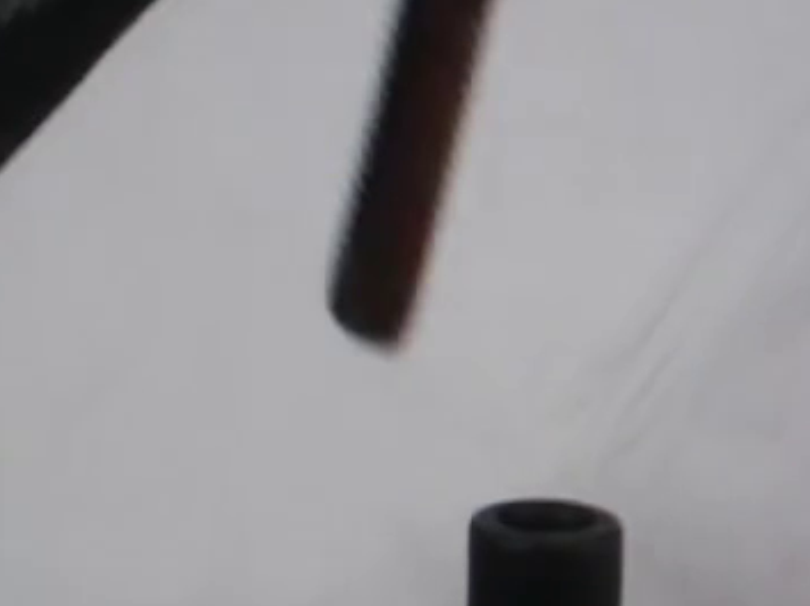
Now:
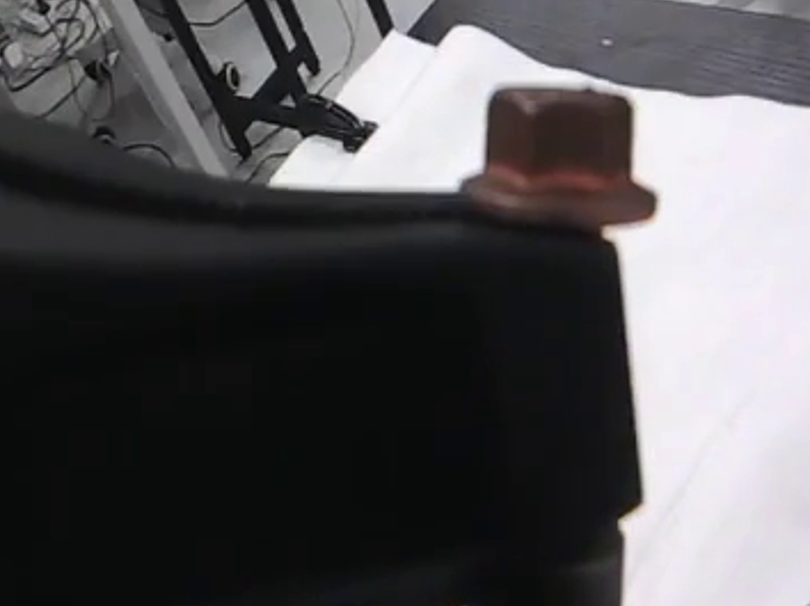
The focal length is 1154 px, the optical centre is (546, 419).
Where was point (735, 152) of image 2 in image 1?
out of view
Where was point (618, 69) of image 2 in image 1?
out of view
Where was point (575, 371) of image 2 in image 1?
moved
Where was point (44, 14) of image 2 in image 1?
out of view
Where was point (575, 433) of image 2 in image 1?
moved
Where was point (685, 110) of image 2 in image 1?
out of view
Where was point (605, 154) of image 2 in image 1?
moved
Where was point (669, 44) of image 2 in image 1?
out of view
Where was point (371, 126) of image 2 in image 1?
out of view
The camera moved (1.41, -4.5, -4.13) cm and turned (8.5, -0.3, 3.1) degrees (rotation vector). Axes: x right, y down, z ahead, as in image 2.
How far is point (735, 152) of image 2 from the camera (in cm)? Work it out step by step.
Match in image 1: out of view, so can't triangulate
Depth ≈ 55.2 cm
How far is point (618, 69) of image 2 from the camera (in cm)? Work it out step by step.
Match in image 1: out of view, so can't triangulate
Depth ≈ 63.5 cm
